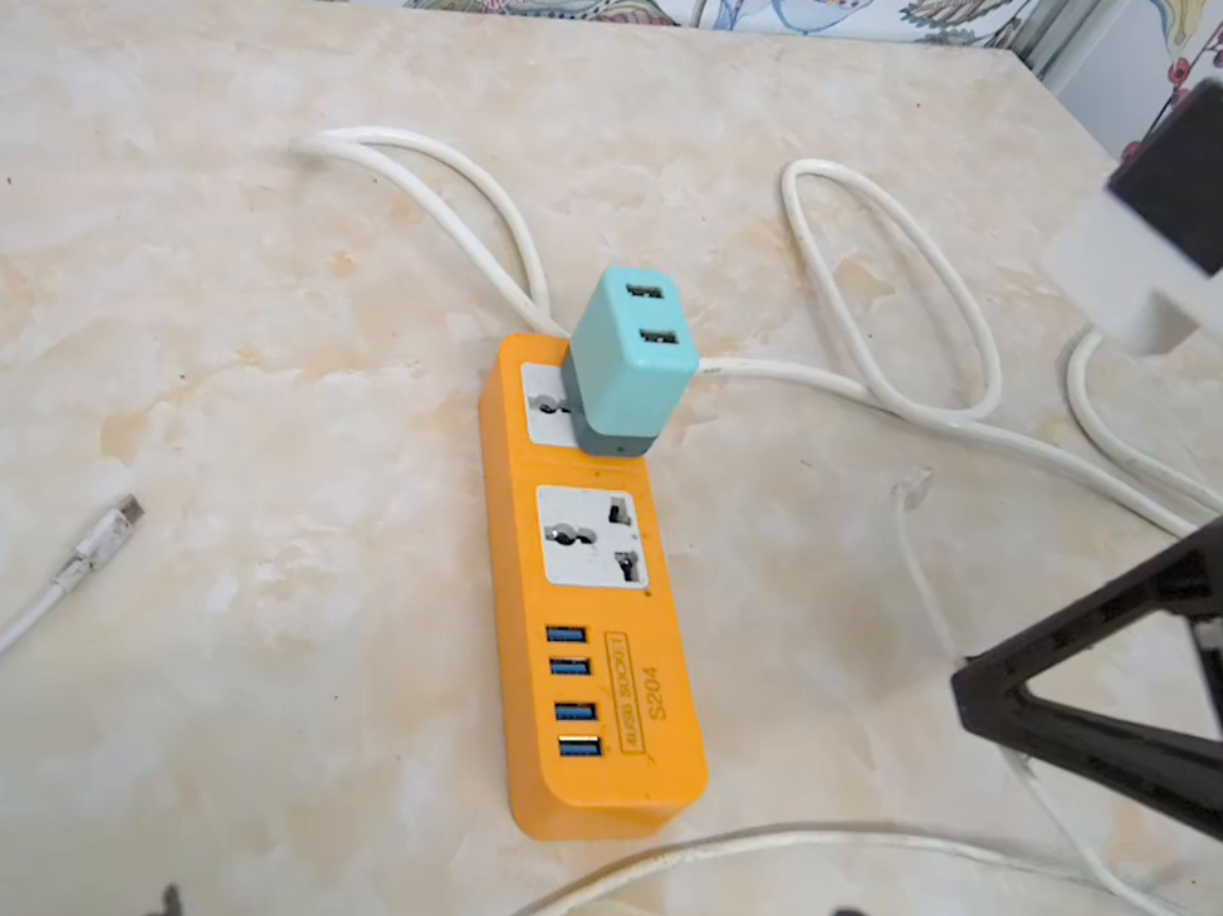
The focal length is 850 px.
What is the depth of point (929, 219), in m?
0.483
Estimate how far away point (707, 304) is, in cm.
39.3
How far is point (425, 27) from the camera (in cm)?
46.3
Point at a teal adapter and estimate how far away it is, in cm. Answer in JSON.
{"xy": [631, 365], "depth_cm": 25.4}
